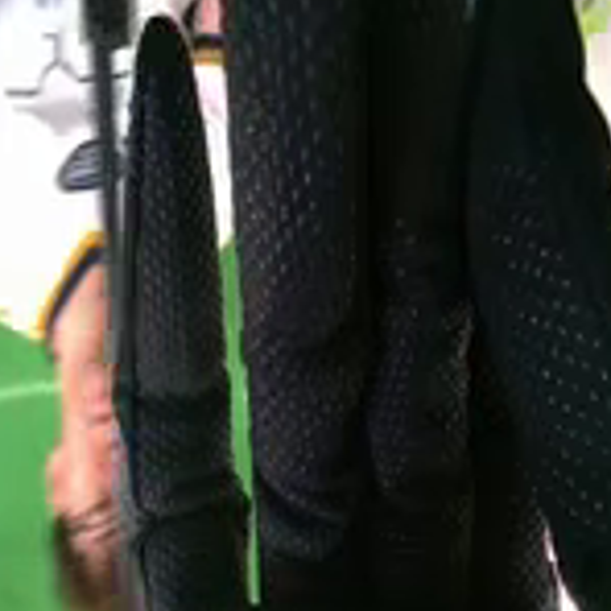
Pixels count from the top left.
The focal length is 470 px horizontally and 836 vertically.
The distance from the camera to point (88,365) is 0.69 metres.
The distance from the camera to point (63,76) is 0.66 metres.
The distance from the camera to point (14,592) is 1.02 metres.
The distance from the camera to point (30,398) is 1.01 metres.
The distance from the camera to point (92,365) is 0.69 metres.
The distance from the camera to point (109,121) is 0.33 metres.
